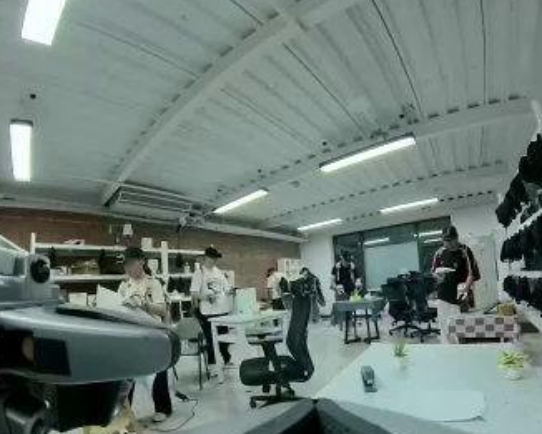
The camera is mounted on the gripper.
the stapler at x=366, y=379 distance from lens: 2 feet
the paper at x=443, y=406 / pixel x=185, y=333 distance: 10 feet
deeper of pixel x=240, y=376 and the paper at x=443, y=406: pixel x=240, y=376
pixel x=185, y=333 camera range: 9 feet
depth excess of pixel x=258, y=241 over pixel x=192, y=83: 11 feet
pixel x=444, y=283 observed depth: 7 feet
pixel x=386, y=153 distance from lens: 11 feet
